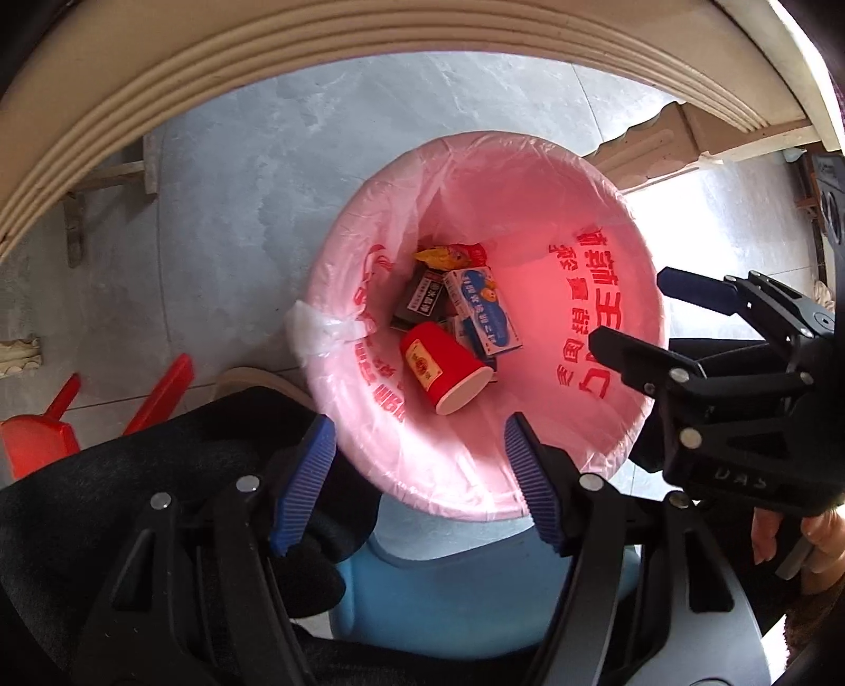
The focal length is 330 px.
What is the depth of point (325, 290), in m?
0.162
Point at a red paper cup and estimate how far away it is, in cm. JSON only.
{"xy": [443, 370], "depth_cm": 31.3}
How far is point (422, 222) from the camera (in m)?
0.284
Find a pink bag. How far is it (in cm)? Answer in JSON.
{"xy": [623, 264], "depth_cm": 21.9}
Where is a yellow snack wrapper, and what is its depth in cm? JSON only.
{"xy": [443, 256], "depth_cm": 35.1}
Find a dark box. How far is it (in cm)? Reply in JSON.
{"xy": [425, 301], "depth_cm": 37.4}
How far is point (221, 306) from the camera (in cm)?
40.3
